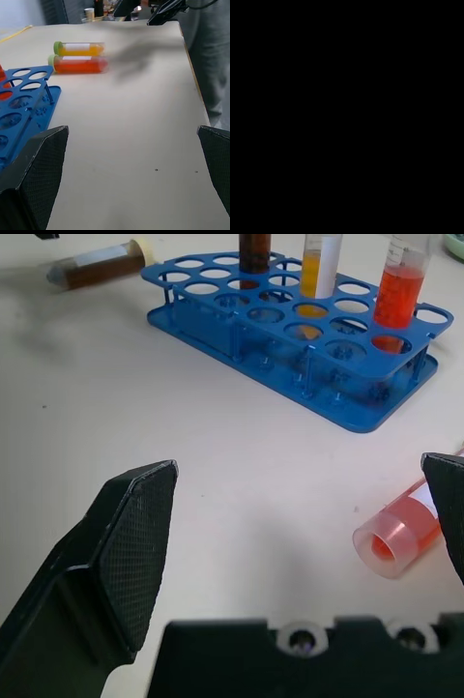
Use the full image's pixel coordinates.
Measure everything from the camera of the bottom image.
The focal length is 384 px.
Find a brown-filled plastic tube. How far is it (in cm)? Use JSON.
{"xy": [96, 264], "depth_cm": 38.5}
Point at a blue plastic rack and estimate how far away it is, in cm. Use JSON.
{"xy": [294, 335], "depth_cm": 26.6}
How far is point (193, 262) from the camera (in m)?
0.387
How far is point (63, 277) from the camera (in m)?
0.373
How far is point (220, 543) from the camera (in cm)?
19.5
